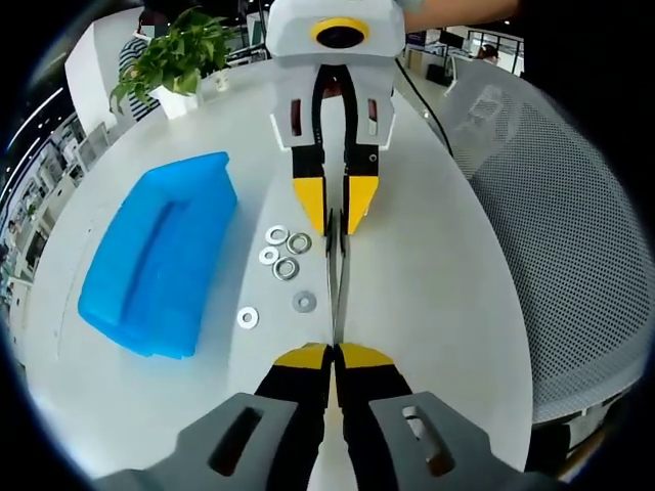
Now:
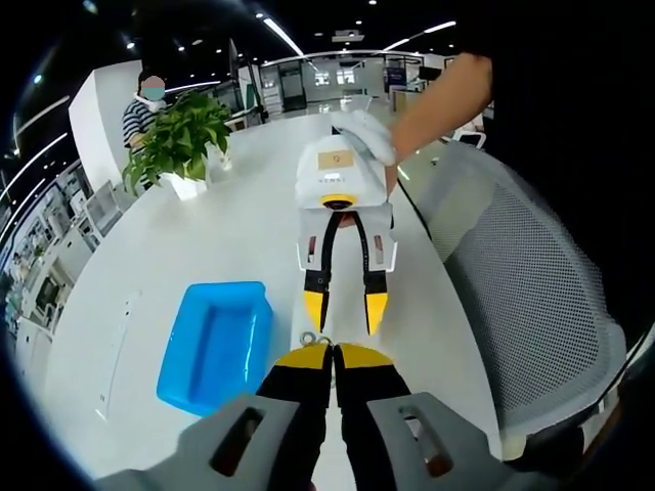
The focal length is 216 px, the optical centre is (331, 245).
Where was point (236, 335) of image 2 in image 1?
[187, 235]
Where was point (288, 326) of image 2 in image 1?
[253, 220]
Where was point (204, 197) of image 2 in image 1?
[193, 114]
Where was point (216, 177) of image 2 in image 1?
[209, 97]
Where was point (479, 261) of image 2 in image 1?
[508, 187]
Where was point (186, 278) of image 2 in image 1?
hidden
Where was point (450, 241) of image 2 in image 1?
[471, 165]
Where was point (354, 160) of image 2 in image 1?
out of view
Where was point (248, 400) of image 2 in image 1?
on the gripper
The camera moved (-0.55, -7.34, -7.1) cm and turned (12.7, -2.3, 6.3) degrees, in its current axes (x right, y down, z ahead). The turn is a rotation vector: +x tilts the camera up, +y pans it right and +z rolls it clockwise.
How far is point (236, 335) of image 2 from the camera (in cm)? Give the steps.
Same point in image 1: (187, 235)
Lens distortion: too large to triangulate
Depth by eye ≈ 24.7 cm
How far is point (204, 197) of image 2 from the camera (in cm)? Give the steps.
Same point in image 1: (193, 114)
Lens distortion: too large to triangulate
Depth by eye ≈ 57.7 cm
